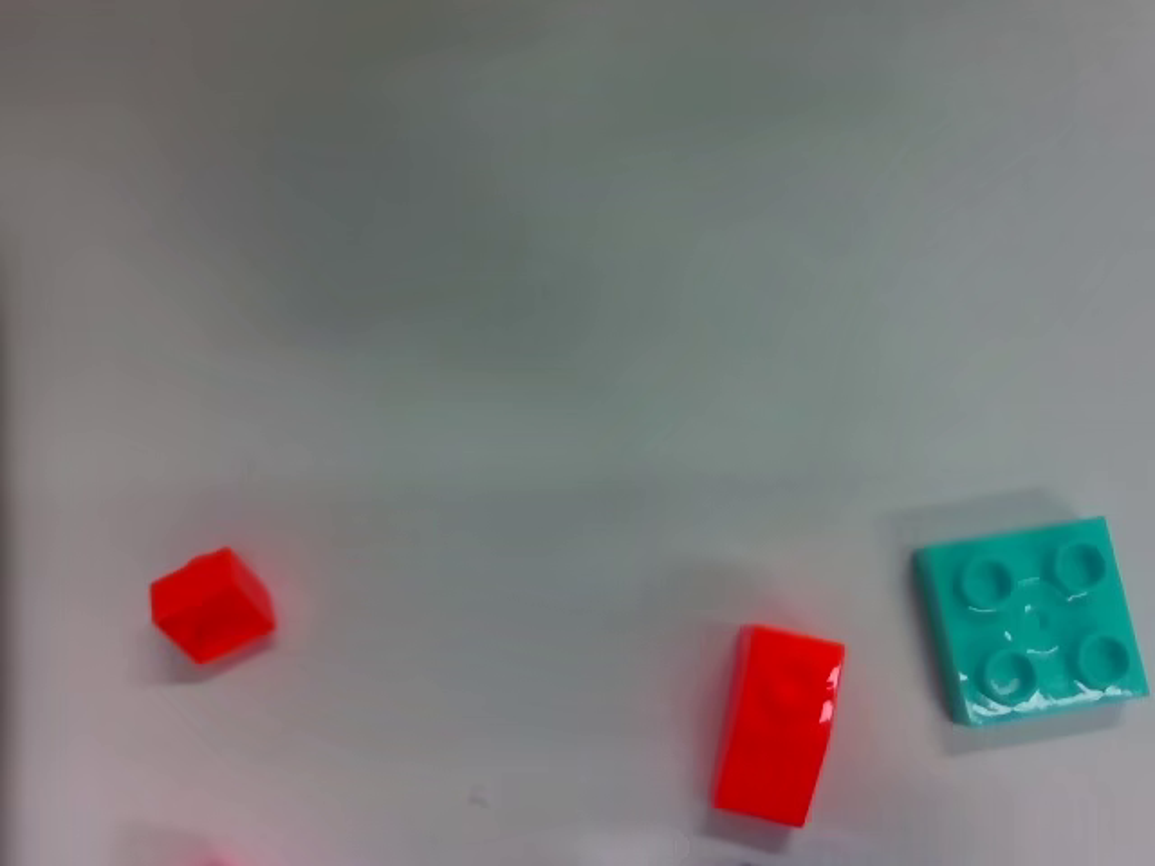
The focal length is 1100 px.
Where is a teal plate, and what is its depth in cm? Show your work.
Position in the image: (1033, 617)
Endpoints: (1010, 532), (1047, 714)
Apparent size = sqrt((1047 - 1010)**2 + (714 - 532)**2) = 186 px
Real size ~ 3.1 cm
Distance from the camera = focal length * real size / apparent size = 1100 * 3.1 / 186 = 18.3 cm
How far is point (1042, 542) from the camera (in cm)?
19.3
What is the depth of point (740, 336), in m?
0.210
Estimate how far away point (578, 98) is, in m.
0.219
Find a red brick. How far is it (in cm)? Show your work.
Position in the image: (778, 724)
Endpoints: (761, 819), (793, 632)
Apparent size = sqrt((793 - 761)**2 + (819 - 632)**2) = 190 px
Real size ~ 3.3 cm
Distance from the camera = focal length * real size / apparent size = 1100 * 3.3 / 190 = 19.1 cm
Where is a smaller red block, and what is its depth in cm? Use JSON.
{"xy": [210, 603], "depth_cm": 19.2}
